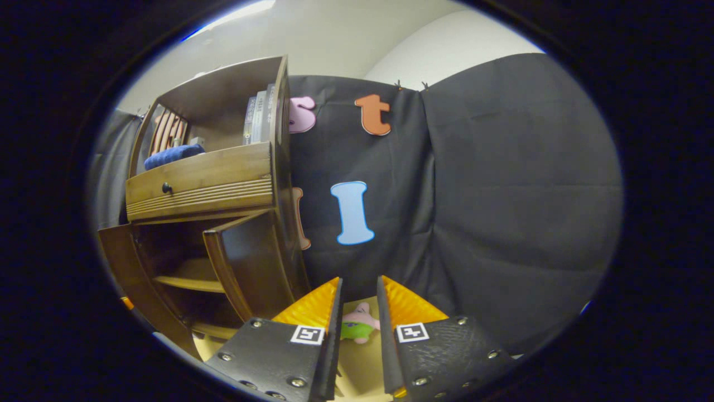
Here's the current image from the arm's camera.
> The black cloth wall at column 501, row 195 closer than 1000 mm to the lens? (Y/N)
Y
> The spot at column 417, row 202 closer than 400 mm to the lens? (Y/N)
N
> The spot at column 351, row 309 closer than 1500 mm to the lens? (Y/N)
Y
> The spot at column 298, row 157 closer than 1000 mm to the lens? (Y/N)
Y
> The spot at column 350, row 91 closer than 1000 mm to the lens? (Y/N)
Y
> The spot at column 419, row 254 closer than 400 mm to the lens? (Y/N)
N
